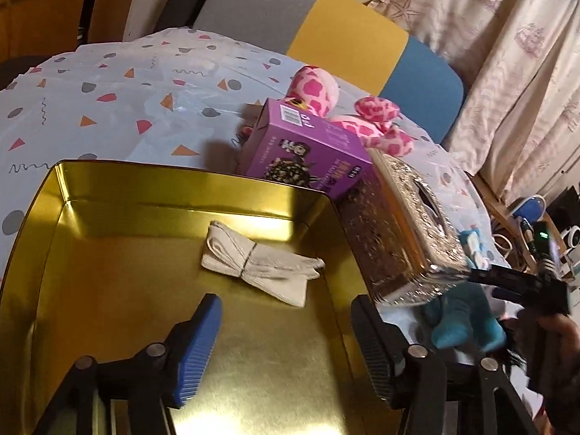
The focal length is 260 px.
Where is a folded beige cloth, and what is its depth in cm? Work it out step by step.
Location: (260, 268)
Endpoints: (251, 286), (266, 245)
Span in the image = √((266 - 251)² + (286 - 245)²) = 44 px
Actual span ≈ 3.8 cm
Depth = focal length · actual span / span in the image = 260 · 3.8 / 44 = 22.5 cm
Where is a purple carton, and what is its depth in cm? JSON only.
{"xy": [309, 150], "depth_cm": 23.5}
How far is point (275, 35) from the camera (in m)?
0.724
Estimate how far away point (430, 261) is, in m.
0.201
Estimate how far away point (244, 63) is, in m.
0.529
